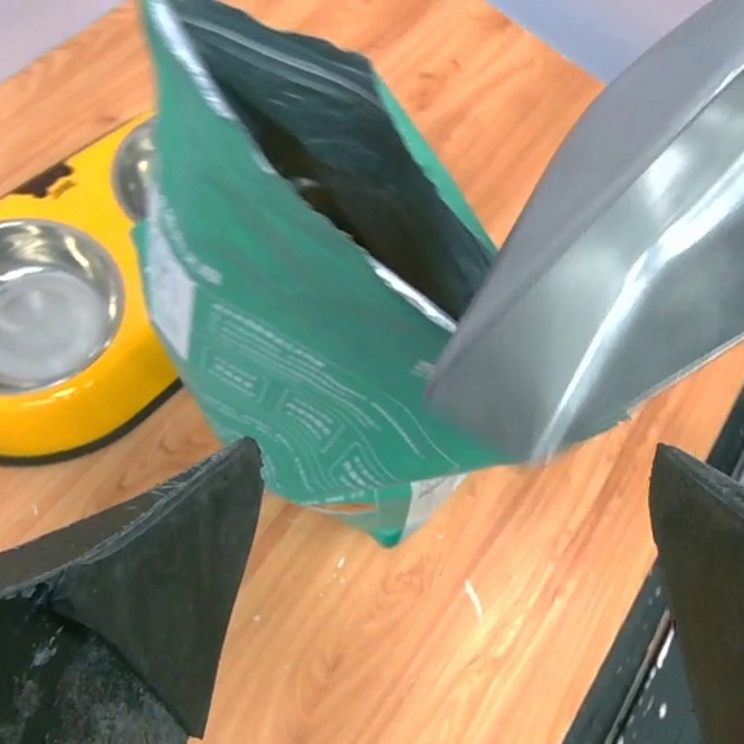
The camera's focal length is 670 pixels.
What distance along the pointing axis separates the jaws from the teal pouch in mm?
70mm
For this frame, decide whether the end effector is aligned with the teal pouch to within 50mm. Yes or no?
yes
